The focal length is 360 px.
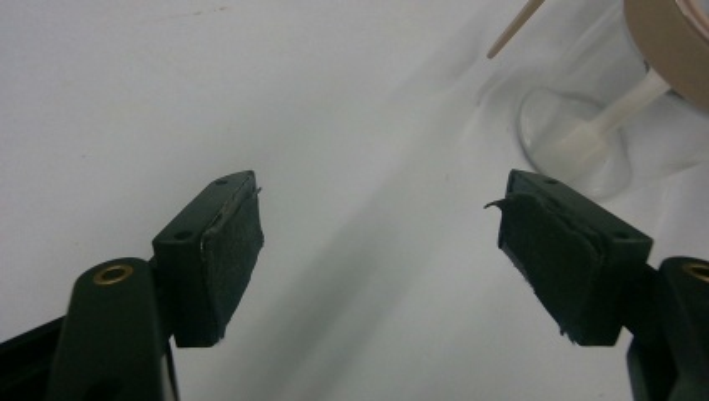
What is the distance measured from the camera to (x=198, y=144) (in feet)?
0.569

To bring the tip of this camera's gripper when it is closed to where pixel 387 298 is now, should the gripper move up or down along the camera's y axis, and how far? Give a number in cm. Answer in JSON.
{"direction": "down", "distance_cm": 3.6}

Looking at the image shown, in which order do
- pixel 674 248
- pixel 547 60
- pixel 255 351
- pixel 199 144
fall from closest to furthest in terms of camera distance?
pixel 255 351, pixel 199 144, pixel 674 248, pixel 547 60

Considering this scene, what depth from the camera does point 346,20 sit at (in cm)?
21.5

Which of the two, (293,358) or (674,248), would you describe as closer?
(293,358)

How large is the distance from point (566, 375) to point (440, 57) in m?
0.180

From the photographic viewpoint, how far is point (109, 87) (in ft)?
0.579

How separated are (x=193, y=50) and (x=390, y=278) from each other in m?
0.155

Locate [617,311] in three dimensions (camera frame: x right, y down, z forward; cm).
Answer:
(5.3, 2.2, 7.3)

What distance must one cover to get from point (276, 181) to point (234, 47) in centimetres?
8.2

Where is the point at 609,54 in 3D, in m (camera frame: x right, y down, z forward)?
(0.173, -0.099, 0.244)

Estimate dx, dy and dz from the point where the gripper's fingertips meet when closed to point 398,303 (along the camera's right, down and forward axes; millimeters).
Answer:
(10, 39, 50)

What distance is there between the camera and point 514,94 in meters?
0.217

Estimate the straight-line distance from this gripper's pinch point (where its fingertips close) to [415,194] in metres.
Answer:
0.074

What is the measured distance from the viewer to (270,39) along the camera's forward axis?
0.660 ft

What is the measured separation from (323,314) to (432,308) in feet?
0.162

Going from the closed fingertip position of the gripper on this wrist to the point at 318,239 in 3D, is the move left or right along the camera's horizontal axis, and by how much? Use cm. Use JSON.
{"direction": "left", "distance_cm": 2.6}

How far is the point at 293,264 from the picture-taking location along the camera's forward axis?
6.37 inches

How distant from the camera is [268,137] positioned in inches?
7.11

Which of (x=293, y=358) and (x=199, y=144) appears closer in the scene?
(x=293, y=358)

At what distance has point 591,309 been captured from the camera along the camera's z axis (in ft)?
0.240

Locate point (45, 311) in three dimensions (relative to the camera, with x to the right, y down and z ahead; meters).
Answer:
(-0.120, 0.043, 0.140)

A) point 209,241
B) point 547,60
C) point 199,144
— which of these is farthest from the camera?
point 547,60

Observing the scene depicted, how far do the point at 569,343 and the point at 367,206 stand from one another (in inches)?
4.53

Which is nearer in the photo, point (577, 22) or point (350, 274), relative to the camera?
point (350, 274)

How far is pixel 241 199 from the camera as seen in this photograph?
3.59 inches

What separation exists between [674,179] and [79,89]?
32.8cm
